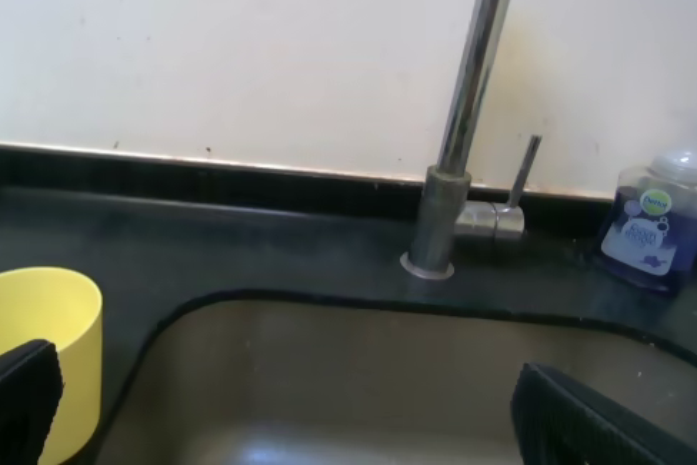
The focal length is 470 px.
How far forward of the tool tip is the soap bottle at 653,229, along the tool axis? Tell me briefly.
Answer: About 26.4 cm along the axis.
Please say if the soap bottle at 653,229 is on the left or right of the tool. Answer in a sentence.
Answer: For the soap bottle at 653,229, it's right.
